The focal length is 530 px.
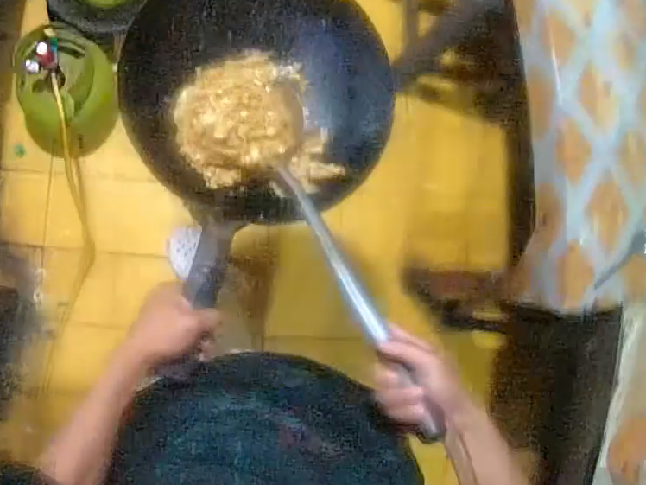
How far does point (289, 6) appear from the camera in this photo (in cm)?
68.2

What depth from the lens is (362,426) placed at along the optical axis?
0.457 metres

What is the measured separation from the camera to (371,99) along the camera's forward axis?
26.48 inches

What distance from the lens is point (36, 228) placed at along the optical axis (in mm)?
1209

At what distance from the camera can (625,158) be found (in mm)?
805

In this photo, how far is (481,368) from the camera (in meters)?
1.389

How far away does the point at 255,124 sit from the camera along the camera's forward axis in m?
0.657

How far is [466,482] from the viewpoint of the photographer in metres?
0.468

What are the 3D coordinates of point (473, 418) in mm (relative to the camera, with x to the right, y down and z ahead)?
(149, 169, 475)

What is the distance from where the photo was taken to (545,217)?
33.31 inches
